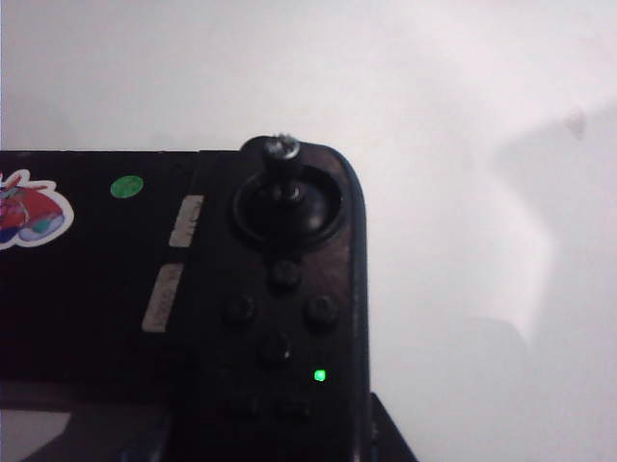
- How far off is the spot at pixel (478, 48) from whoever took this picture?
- Approximately 208 mm.
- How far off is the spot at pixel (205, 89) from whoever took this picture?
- Approximately 204 mm.
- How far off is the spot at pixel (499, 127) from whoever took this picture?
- Approximately 179 mm.
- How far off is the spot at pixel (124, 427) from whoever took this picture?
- Approximately 120 mm.
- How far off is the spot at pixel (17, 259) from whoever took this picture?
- Approximately 124 mm.
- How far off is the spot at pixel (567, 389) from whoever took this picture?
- Approximately 122 mm.
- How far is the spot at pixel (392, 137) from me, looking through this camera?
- That's 180 mm.
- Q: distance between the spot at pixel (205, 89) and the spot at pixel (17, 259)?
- They're about 114 mm apart.
